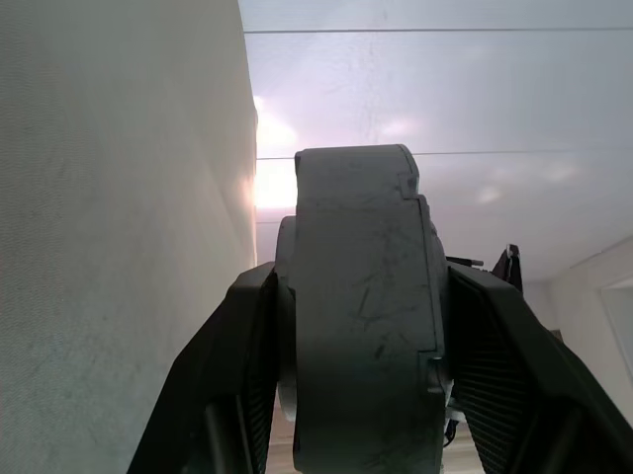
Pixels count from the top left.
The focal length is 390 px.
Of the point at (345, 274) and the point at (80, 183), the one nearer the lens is the point at (345, 274).
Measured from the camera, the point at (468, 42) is 0.81 m away.
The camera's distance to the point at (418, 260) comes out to 0.08 m.
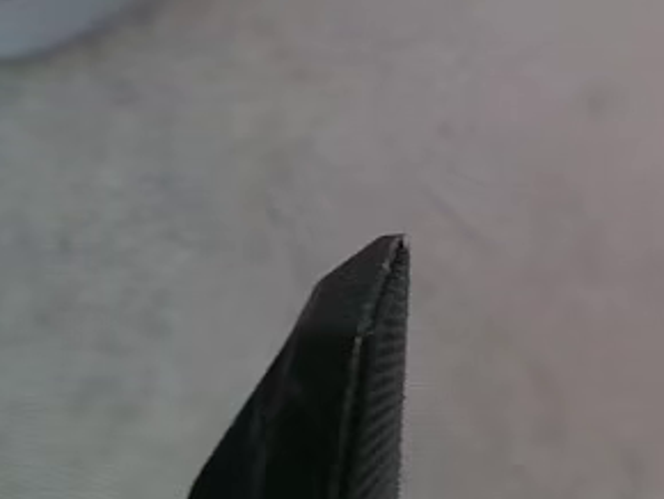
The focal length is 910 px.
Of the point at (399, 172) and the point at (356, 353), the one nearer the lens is the point at (356, 353).
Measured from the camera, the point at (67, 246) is 0.18 m away.
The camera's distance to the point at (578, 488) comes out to 0.16 m.
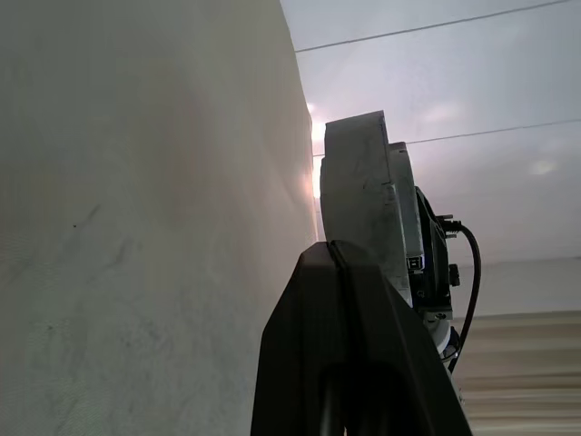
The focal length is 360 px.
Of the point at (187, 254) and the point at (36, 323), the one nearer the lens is the point at (36, 323).
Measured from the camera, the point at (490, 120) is 0.87 m away.
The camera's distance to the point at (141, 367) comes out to 0.18 m.
